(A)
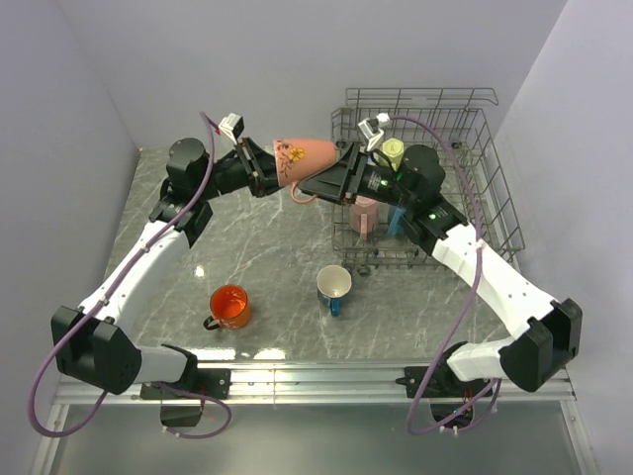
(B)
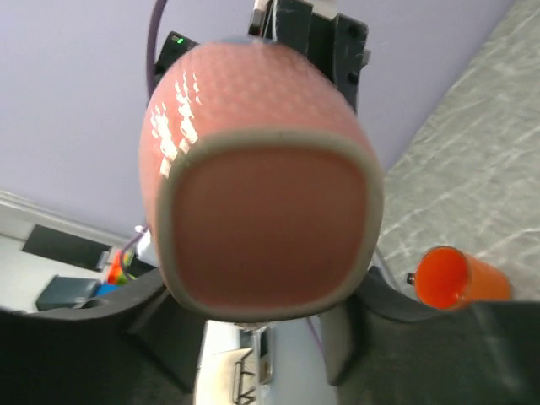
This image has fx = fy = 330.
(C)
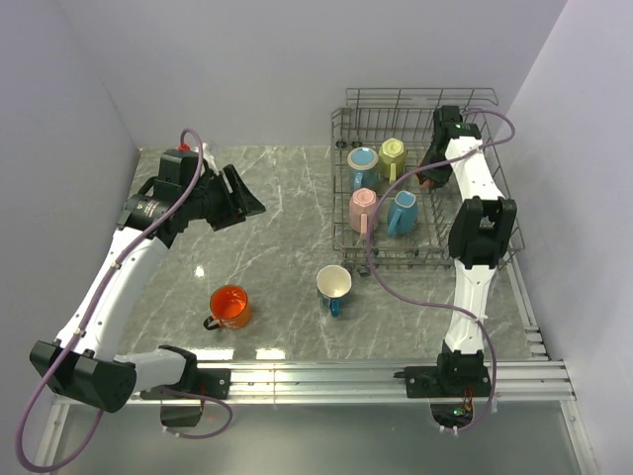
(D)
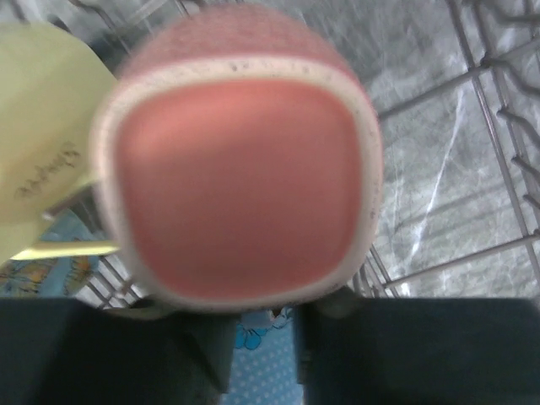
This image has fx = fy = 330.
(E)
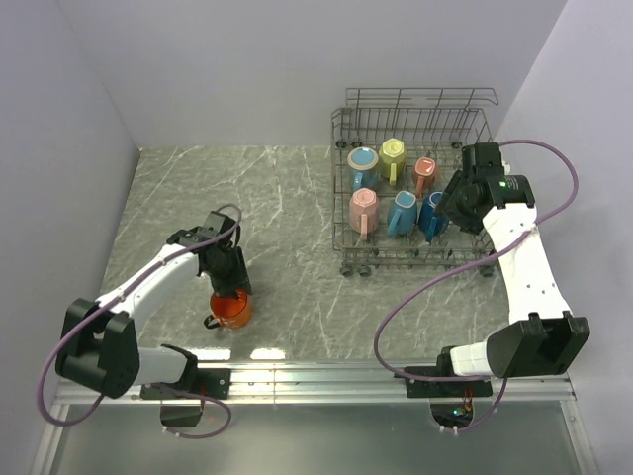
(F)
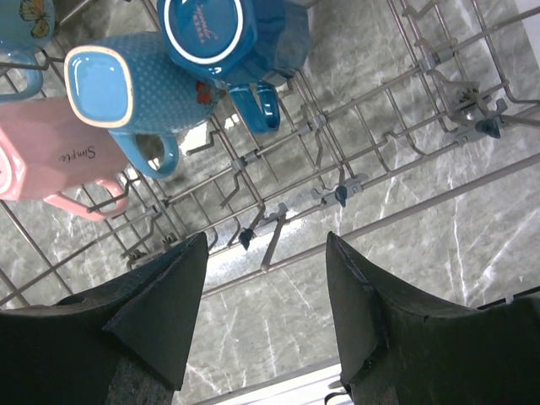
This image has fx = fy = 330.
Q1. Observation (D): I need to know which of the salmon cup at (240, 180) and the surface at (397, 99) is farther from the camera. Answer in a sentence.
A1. That would be the surface at (397, 99).

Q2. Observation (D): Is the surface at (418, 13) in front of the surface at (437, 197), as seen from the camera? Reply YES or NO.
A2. YES

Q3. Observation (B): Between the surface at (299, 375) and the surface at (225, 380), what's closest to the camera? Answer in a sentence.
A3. The surface at (299, 375) is the nearer one.

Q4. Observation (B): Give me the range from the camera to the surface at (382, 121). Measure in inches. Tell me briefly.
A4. 28.3 inches, roughly.

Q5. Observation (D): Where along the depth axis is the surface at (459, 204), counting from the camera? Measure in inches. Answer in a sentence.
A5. The depth is 9.2 inches.

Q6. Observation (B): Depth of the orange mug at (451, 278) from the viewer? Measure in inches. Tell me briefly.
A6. About 18.7 inches.

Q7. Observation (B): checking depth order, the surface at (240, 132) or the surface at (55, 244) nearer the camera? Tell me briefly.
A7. The surface at (240, 132), by the look of it.

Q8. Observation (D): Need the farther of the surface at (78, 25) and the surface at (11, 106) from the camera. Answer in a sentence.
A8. It would be the surface at (78, 25).

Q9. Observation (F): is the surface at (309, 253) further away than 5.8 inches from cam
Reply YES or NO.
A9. YES

